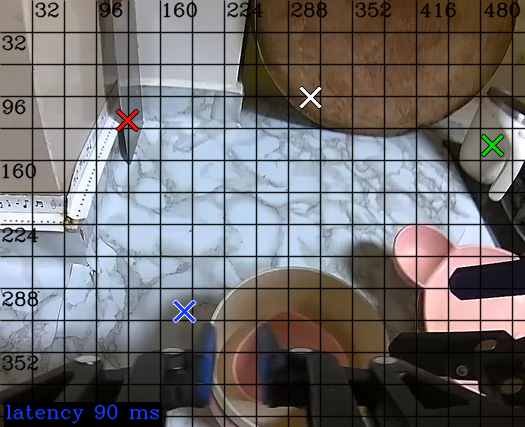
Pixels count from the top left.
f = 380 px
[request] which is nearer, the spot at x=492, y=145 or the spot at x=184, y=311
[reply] the spot at x=184, y=311
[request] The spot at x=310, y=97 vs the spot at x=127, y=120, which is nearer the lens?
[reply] the spot at x=127, y=120
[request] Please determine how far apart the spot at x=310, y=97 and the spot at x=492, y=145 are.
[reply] 0.274 m
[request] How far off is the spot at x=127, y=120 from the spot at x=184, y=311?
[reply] 0.224 m
